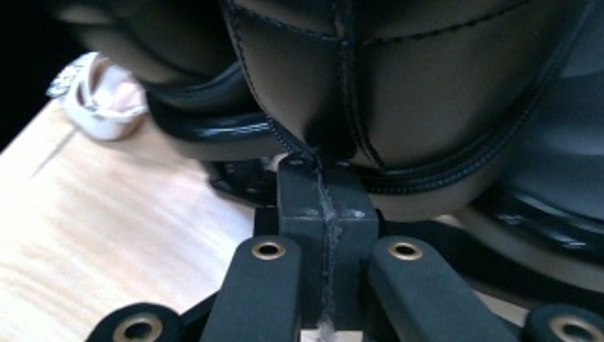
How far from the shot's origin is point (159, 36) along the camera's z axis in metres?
0.138

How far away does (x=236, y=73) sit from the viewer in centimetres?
16.9

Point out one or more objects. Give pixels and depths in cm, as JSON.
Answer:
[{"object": "black leather shoe", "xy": [406, 60], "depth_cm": 6.8}]

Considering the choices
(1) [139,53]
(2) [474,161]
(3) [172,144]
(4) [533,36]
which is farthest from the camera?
(3) [172,144]

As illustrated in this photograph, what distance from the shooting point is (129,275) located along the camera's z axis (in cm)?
29.0

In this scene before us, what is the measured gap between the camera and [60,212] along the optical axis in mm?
344

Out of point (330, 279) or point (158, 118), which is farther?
point (158, 118)

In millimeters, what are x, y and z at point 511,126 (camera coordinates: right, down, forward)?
(47, -10, 93)

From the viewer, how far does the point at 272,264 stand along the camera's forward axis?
0.069 metres

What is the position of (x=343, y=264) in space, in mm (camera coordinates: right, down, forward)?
(8, 19, 82)

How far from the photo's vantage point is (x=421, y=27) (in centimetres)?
6.2

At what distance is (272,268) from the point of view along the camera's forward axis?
0.068 metres

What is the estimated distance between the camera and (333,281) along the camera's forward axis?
82 millimetres

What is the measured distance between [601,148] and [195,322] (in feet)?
0.472

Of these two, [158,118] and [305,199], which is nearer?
[305,199]

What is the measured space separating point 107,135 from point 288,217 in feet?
1.100

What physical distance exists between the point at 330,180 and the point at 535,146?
0.095m

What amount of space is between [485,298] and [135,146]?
11.90 inches
